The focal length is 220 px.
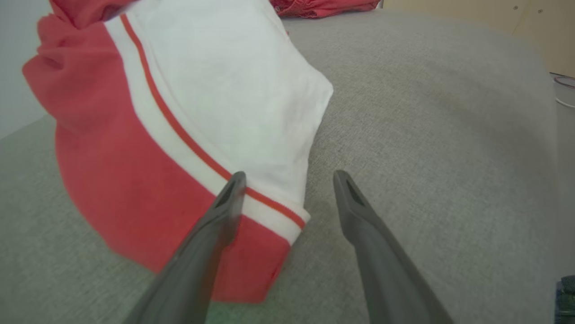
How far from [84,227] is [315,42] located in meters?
0.290

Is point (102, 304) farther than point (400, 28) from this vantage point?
No

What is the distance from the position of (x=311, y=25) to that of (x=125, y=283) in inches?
14.62

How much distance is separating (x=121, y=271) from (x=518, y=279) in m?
0.190

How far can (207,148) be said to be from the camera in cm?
11.2

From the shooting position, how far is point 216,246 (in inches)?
2.88

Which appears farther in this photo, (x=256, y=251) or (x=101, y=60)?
(x=101, y=60)

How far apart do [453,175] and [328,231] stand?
0.313 feet

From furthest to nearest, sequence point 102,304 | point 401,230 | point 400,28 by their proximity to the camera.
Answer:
point 400,28 → point 401,230 → point 102,304

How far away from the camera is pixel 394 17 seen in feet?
1.175

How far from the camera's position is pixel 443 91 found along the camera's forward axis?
0.650ft

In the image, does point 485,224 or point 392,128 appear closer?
point 485,224

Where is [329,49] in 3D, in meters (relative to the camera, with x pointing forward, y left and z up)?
(0.257, -0.050, 0.146)

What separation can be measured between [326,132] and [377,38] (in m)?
0.209

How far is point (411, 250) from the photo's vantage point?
109 mm

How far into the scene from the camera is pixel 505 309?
0.092 m

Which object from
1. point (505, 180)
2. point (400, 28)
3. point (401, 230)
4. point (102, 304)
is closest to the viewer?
point (102, 304)

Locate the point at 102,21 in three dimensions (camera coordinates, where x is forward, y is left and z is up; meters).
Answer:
(0.131, 0.119, 0.096)

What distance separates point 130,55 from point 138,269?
0.382ft

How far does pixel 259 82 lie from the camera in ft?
0.376

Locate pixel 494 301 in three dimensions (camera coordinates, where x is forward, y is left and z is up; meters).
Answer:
(0.095, -0.096, -0.061)

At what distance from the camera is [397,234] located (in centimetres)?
11.4

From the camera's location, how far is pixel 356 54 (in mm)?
247
